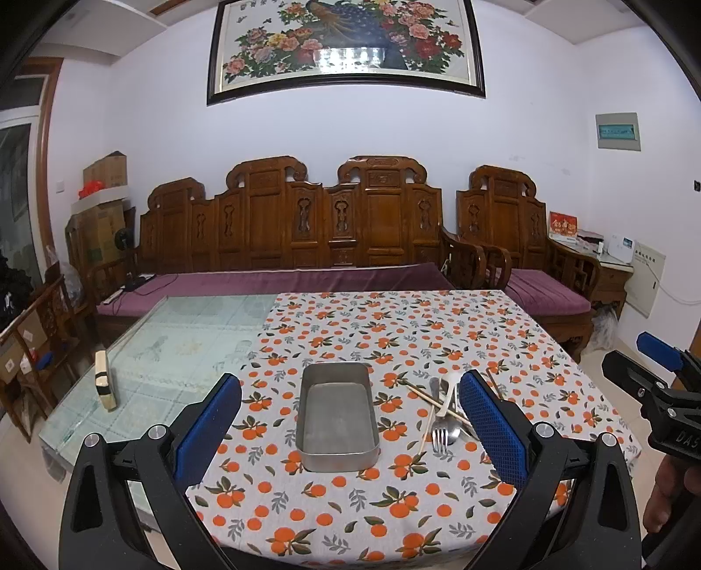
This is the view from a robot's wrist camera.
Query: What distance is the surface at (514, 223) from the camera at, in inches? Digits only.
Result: 58.1
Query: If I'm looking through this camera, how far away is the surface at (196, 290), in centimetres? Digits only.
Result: 129.8
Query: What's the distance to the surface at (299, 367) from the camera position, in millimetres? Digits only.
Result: 585
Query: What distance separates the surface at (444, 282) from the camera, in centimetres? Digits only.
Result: 130.2
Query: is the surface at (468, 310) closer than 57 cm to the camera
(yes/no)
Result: no
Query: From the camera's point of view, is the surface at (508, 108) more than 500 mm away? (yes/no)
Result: yes
